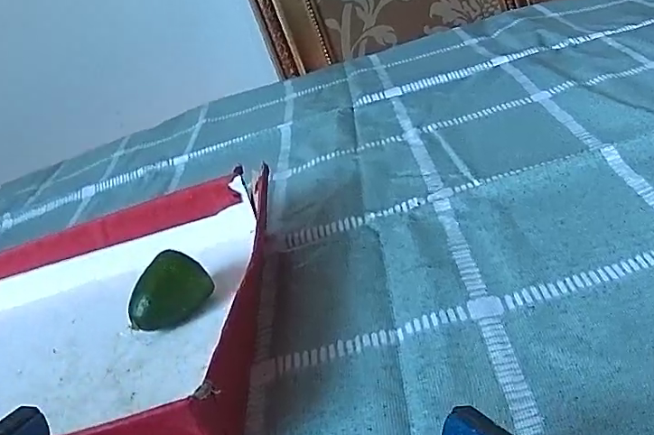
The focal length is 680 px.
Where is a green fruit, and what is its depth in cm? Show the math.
Position in the image: (171, 290)
Edge pixels: (136, 329), (196, 261)
Apparent size = √((196 - 136)² + (329 - 261)²) = 91 px
Real size ≈ 4.1 cm
Distance from the camera = focal length · real size / apparent size = 680 · 4.1 / 91 = 30.6 cm
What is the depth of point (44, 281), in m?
0.392
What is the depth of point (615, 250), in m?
0.233
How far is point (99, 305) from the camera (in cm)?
35.6
